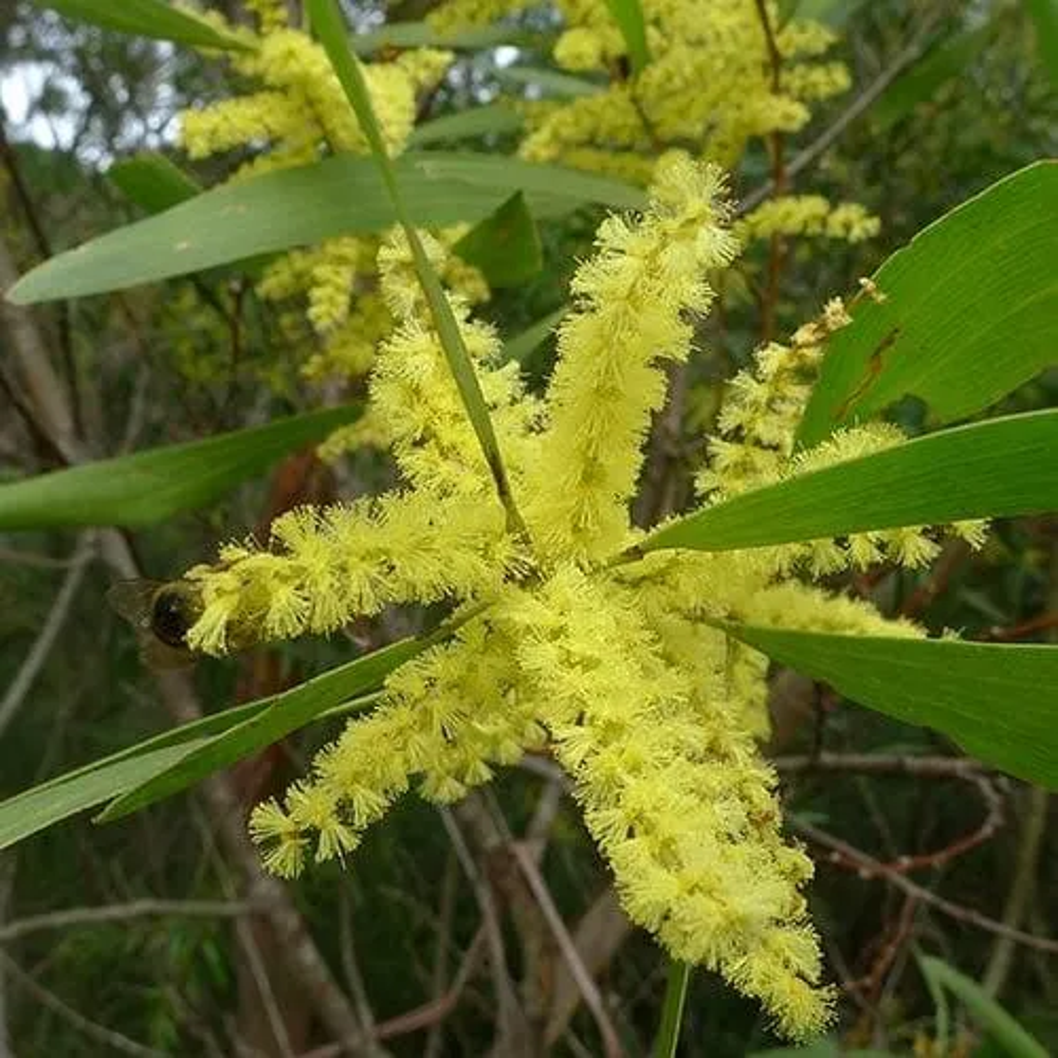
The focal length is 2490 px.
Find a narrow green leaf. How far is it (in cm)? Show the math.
Position in the image: (312, 214)
Edge pixels: (13, 290), (635, 189)
Size in the image = √((635 - 13)² + (290 - 189)²) = 630 px
True size ≈ 7.1 cm
Depth = focal length × true size / size in the image = 2490 × 7.1 / 630 = 28.1 cm
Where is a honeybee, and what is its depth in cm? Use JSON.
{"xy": [159, 618], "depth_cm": 19.9}
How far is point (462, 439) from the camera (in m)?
0.205
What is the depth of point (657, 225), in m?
0.193
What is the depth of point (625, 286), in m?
0.192
